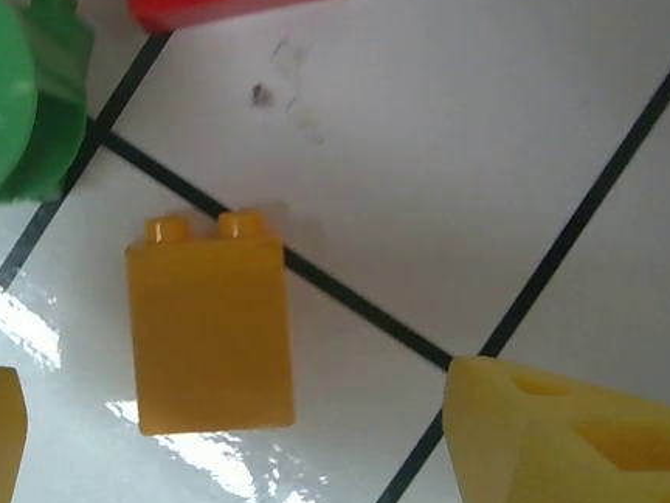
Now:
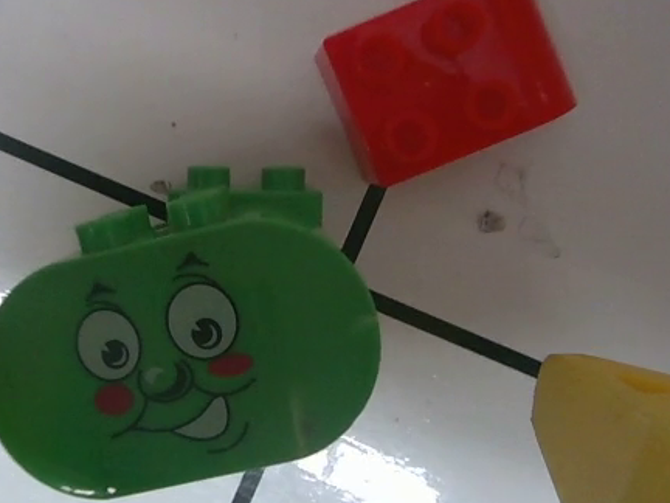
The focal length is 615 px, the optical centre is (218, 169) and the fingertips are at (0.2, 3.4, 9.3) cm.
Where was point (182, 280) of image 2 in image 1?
out of view
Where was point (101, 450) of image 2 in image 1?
out of view
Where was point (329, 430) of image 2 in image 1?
out of view
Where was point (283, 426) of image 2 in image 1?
out of view
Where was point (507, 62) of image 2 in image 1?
out of view
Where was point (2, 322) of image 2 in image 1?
out of view
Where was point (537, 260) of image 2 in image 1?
[300, 142]
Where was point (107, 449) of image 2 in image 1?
out of view
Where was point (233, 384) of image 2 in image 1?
out of view
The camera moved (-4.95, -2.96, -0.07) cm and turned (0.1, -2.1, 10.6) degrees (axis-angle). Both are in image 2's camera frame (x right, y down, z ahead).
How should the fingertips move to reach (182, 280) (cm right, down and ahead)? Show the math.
In image 1: out of view, so can't triangulate
Depth ≈ 9.3 cm
Right of the camera = (x - centre x) · depth / focal length = (182 - 218) · 9.3 / 615 = -0.5 cm
Down from the camera = (y - centre y) · depth / focal length = (280 - 169) · 9.3 / 615 = 1.7 cm
From the fingertips = (right, down, depth) - fingertips = (-0.5, 1.7, 9.3) - (0.2, 3.4, 9.3) = (-0.7, -1.7, 0.0) cm
Between the fingers? maybe
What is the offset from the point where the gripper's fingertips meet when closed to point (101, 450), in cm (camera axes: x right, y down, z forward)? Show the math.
In image 1: out of view, so can't triangulate
Depth ≈ 9.4 cm
Right of the camera = (x - centre x) · depth / focal length = (101 - 218) · 9.4 / 615 = -1.8 cm
Down from the camera = (y - centre y) · depth / focal length = (450 - 169) · 9.4 / 615 = 4.3 cm
From the fingertips = (right, down, depth) - fingertips = (-1.8, 4.3, 9.4) - (0.2, 3.4, 9.3) = (-2.0, 0.9, 0.1) cm
Between the fingers? maybe
